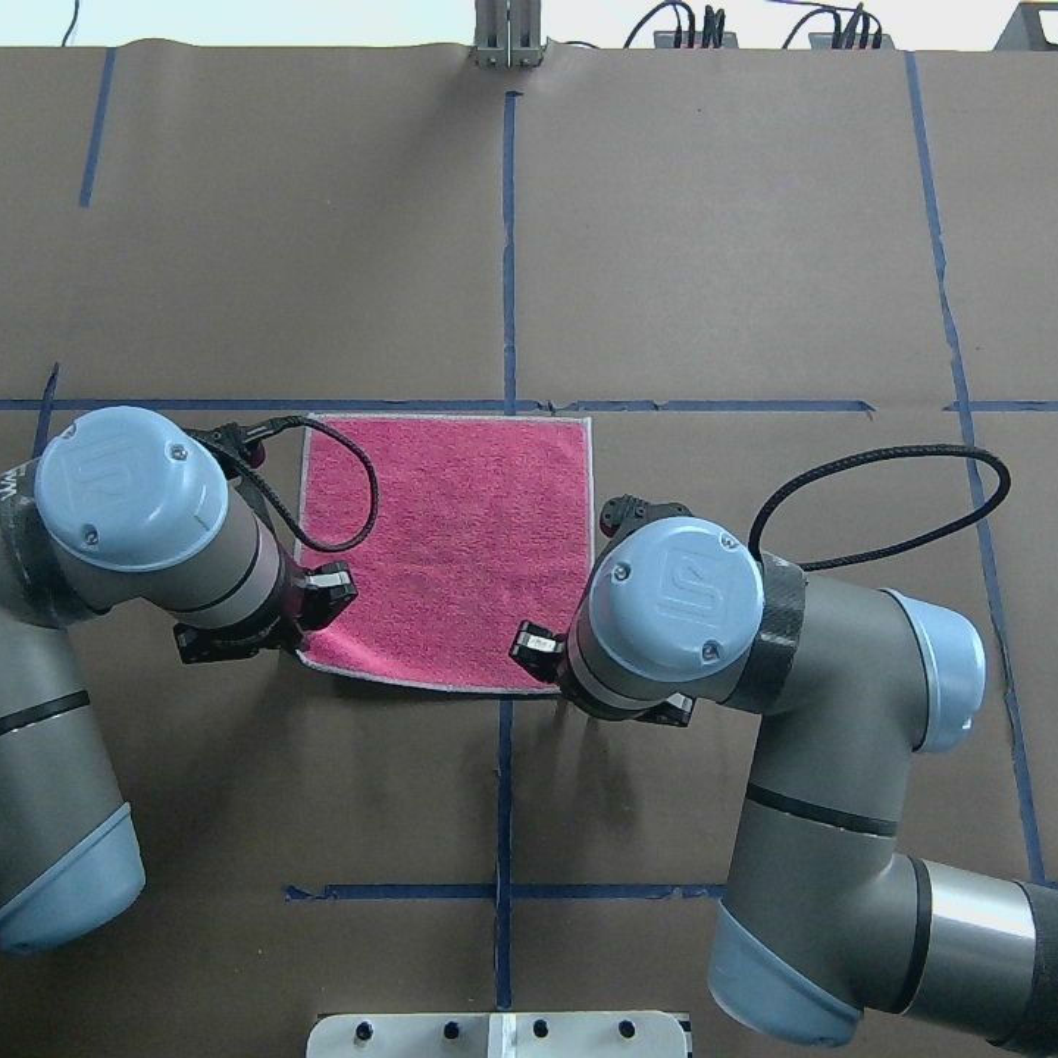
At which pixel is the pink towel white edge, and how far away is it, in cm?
(485, 526), 85.3 cm
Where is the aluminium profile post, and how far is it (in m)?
(506, 34), 0.992 m
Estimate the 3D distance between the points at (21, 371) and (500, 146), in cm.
48.5
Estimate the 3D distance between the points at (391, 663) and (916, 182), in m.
0.672
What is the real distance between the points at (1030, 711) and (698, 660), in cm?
46.5
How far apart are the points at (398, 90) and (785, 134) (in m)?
0.383
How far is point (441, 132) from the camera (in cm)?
100.1
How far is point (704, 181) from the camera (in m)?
0.984
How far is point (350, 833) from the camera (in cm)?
76.7
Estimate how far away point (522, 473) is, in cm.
87.1
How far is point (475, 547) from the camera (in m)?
0.845
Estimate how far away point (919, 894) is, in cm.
48.7
